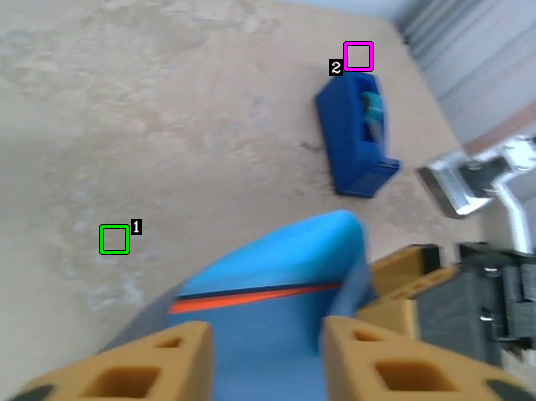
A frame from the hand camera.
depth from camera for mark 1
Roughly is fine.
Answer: 35 cm
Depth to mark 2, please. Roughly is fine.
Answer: 66 cm
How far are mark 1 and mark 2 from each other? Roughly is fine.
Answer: 50 cm
